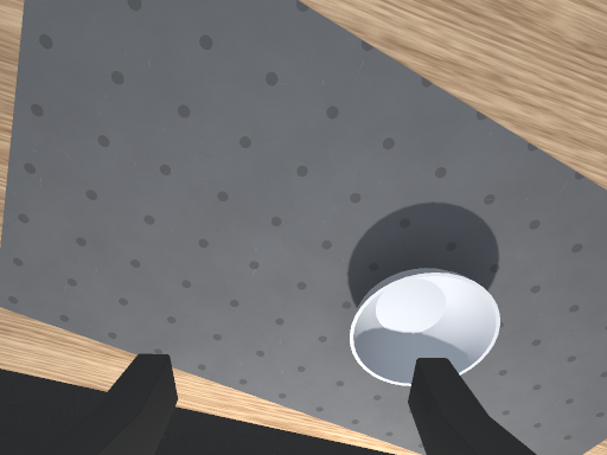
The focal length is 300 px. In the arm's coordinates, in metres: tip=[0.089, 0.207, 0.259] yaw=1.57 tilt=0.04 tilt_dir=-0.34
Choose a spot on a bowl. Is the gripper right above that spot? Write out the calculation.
Bowl: at (423, 324)
Where the gripper would land: (303, 199)
Error right in the image ≈ 0.114 m
Error up in the image ≈ -0.118 m
Image right, in the arm's axes = (cos(yaw), sin(yaw)) = (cos(1.57), sin(1.57)) = (0.001, 1.000)
Image up, in the arm's axes = (-sin(yaw), cos(yaw)) = (-1.000, 0.001)
Move = error right · image right + error up · image up = 0.114 · (0.001, 1.000) + (-0.118) · (-1.000, 0.001) = (0.118, 0.114) m
Target = tip + move = (0.089, 0.207) + (0.118, 0.114) = (0.207, 0.321) m
Distance to move = √(0.118² + 0.114²) = 0.164 m
Lined up (within 0.02 m)? 0.164 ≥ 0.02, so no
